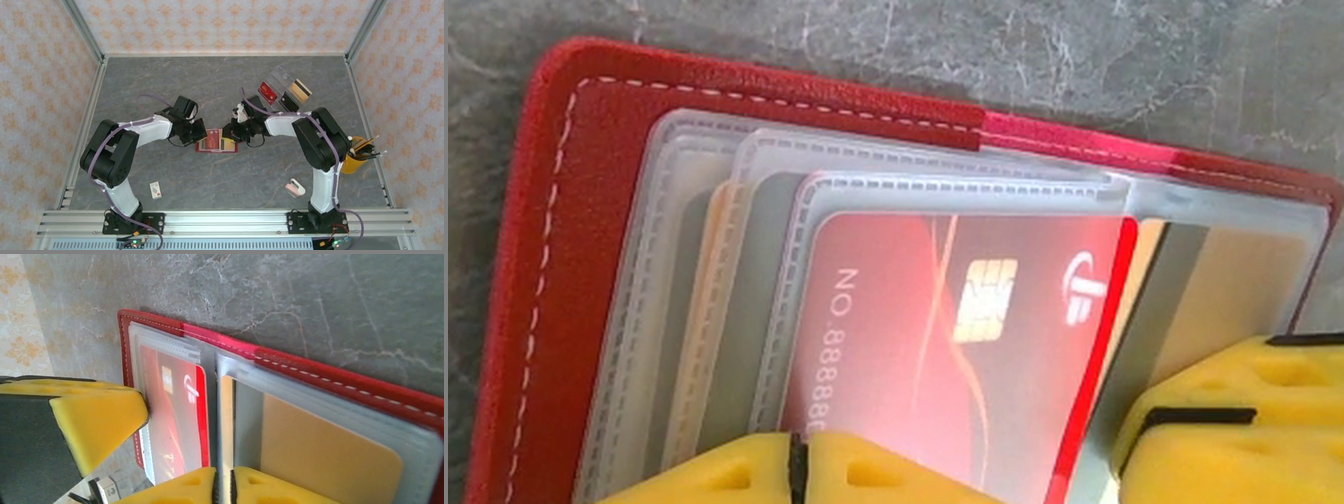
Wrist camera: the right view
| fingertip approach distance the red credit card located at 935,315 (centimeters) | 1.5 |
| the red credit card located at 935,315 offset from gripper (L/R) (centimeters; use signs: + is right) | +1.7 |
